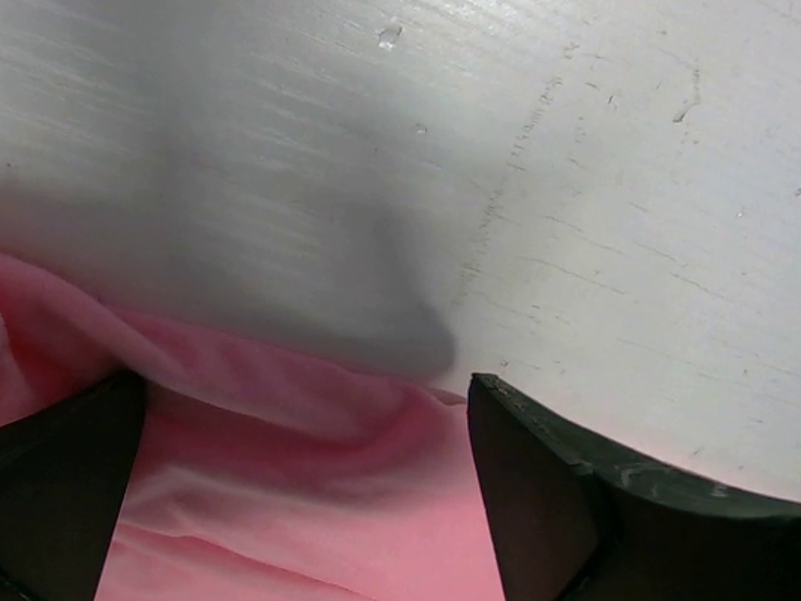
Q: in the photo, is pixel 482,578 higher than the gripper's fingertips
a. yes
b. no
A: b. no
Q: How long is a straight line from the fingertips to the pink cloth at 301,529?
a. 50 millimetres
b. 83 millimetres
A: a. 50 millimetres
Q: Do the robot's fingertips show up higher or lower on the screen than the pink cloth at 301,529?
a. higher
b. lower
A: a. higher
